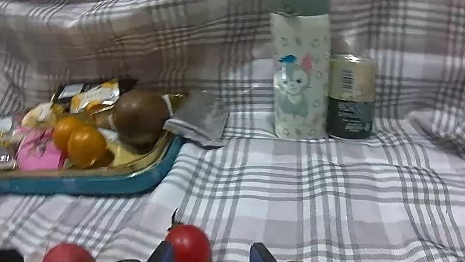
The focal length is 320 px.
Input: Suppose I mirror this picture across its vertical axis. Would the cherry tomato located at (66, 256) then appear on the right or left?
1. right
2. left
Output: 1.
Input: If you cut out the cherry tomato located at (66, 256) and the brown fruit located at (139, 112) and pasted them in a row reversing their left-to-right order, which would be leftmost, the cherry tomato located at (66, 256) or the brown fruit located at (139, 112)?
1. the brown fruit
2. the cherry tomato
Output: 1.
